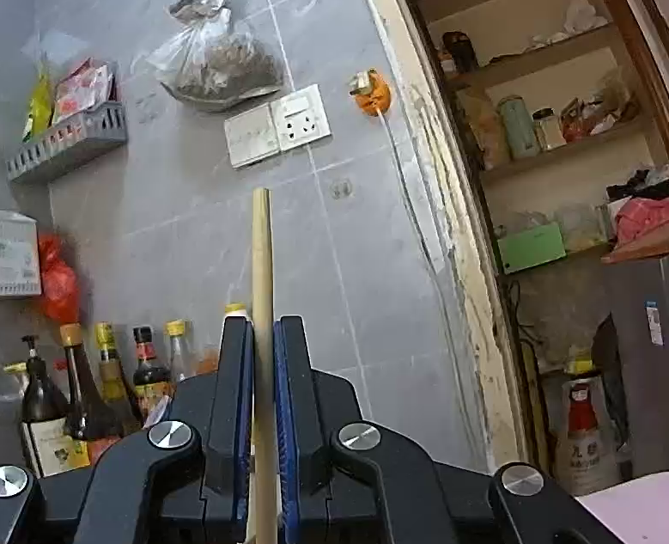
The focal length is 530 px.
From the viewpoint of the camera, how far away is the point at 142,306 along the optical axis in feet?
2.956

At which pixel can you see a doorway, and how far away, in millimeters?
(559, 136), 1852 millimeters

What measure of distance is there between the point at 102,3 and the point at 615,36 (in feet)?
6.031

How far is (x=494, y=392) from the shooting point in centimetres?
71.6

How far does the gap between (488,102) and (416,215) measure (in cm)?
143.1

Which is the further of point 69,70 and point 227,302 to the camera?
point 69,70

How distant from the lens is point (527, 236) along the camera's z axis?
1.785 meters

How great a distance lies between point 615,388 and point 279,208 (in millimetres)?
1311

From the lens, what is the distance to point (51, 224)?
97.7 centimetres

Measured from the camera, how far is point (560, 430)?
62.85 inches

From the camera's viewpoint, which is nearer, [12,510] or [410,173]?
[12,510]

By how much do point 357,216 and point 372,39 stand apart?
27.3 cm

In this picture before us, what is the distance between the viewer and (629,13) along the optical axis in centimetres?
162.3

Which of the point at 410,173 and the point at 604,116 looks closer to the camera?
the point at 410,173

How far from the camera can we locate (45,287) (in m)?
0.863

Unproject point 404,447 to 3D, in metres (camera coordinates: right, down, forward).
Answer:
(0.012, 0.029, 0.085)

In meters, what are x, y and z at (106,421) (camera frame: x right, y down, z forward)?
(-0.331, 0.235, 0.721)

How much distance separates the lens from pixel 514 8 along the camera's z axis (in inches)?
75.24
